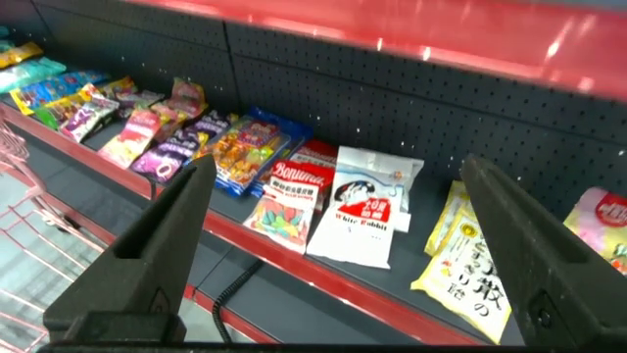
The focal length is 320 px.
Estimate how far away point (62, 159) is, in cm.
134.3
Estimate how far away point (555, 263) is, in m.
0.075
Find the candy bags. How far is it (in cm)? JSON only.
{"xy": [284, 186], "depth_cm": 61.1}
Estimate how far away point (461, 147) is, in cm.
59.9
